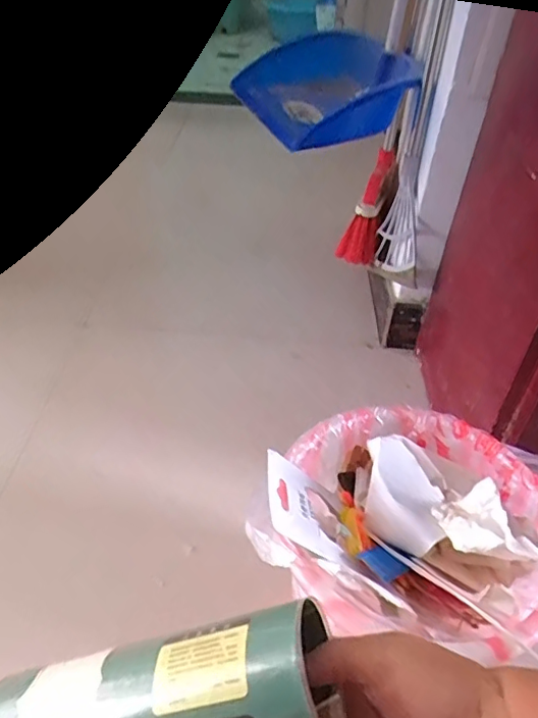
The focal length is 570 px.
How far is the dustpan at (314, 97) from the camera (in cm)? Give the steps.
Edge pixels: (247, 108), (420, 66)
Physical size across the line of sight ~ 29.7 cm
Size in pixels = sqrt((420 - 247)**2 + (108 - 66)**2) = 178 px
Distance = focal length * physical size / size in pixels = 570 * 29.7 / 178 = 95.1 cm
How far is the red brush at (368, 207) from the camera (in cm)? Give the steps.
Edge pixels: (394, 151), (346, 262)
Physical size across the line of sight ~ 22.9 cm
Size in pixels = sqrt((394 - 346)**2 + (262 - 151)**2) = 121 px
Distance = focal length * physical size / size in pixels = 570 * 22.9 / 121 = 107.9 cm
